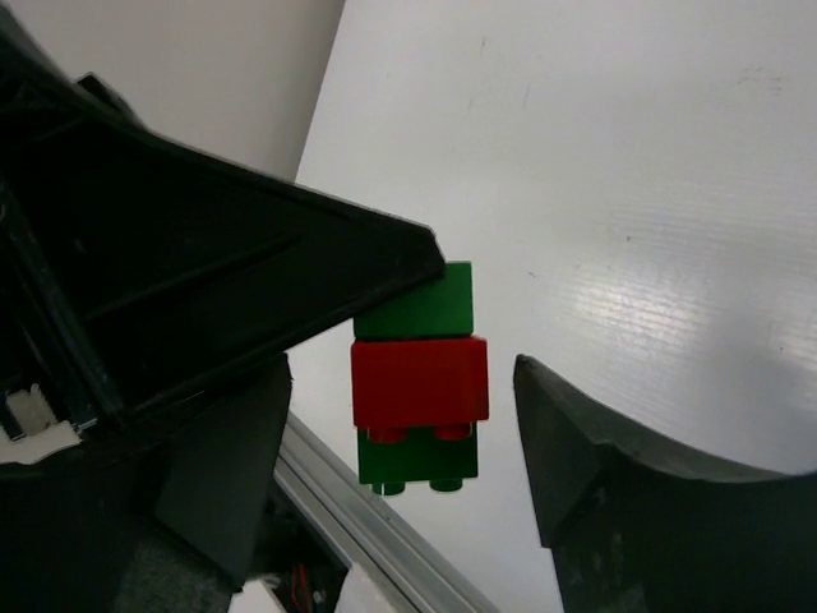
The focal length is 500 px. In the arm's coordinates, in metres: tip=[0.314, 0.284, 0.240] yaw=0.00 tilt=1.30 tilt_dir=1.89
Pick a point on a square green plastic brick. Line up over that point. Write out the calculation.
Square green plastic brick: pixel (438, 309)
Spot straight below the gripper: (400, 367)
Offset right in the picture: about 0.026 m
Offset up in the picture: about 0.011 m
Picture right, in the arm's axes = (cos(yaw), sin(yaw)) = (cos(0.00), sin(0.00)) = (1.000, 0.000)
Picture up, in the arm's axes = (-sin(yaw), cos(yaw)) = (0.000, 1.000)
Move = offset right * picture right + offset up * picture up = 0.026 * (1.000, 0.000) + 0.011 * (0.000, 1.000) = (0.026, 0.011) m
Goal = tip + move = (0.314, 0.284) + (0.026, 0.011) = (0.340, 0.295) m
Distance to move = sqrt(0.026^2 + 0.011^2) = 0.028 m
Already lined up (within 0.02 m)? 0.028 >= 0.02, so no
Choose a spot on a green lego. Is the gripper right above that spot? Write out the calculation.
Green lego: pixel (421, 459)
Spot straight below the gripper: (400, 367)
Offset right in the picture: about 0.014 m
Offset up in the picture: about -0.026 m
Picture right, in the arm's axes = (cos(yaw), sin(yaw)) = (cos(0.00), sin(0.00)) = (1.000, 0.000)
Picture up, in the arm's axes = (-sin(yaw), cos(yaw)) = (0.000, 1.000)
Move = offset right * picture right + offset up * picture up = 0.014 * (1.000, 0.000) + (-0.026) * (0.000, 1.000) = (0.014, -0.026) m
Goal = tip + move = (0.314, 0.284) + (0.014, -0.026) = (0.328, 0.258) m
Distance to move = sqrt(0.014^2 + (-0.026)^2) = 0.030 m
Lined up (within 0.02 m)? 0.030 >= 0.02, so no
